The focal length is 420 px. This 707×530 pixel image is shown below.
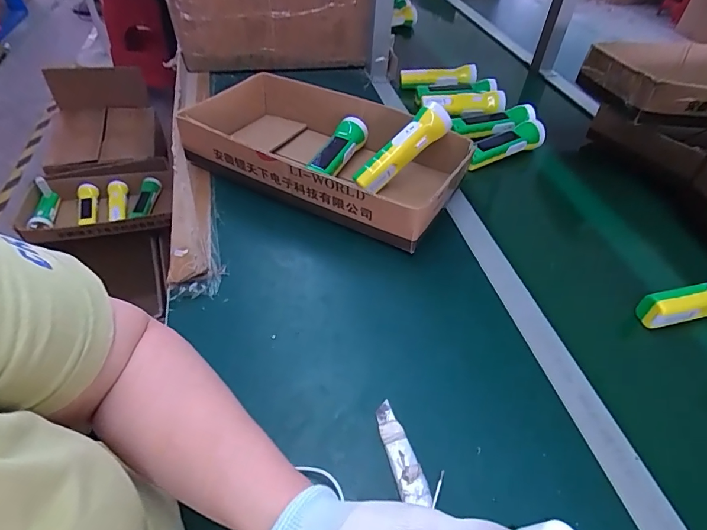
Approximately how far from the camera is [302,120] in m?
0.784

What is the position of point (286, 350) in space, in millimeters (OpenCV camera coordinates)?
(-74, 95, 464)

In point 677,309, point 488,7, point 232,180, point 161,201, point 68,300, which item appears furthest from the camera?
point 488,7

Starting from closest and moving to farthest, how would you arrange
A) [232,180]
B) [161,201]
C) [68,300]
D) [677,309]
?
[68,300], [677,309], [232,180], [161,201]

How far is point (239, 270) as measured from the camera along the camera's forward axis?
21.38 inches

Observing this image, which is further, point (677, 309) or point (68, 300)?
point (677, 309)

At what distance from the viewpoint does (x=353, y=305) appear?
50.8 cm

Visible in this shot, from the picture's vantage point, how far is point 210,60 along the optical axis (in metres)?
0.918

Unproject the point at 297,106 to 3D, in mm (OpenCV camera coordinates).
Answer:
(-101, -292, 773)

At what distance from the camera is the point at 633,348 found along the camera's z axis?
52.4 cm

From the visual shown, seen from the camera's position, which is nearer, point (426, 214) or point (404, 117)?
point (426, 214)

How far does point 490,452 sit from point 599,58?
79.4cm

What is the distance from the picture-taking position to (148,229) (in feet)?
3.820

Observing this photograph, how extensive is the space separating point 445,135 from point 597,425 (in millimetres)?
440

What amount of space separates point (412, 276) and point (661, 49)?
769 millimetres

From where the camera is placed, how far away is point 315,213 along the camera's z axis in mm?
609

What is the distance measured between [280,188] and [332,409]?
1.084ft

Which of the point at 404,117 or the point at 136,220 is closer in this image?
the point at 404,117

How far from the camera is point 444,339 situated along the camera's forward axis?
472 mm

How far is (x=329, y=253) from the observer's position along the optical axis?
583mm

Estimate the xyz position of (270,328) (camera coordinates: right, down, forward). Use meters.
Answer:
(-0.094, 0.073, 0.480)

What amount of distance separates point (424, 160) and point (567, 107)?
28.39 inches

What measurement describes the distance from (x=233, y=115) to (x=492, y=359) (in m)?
0.687
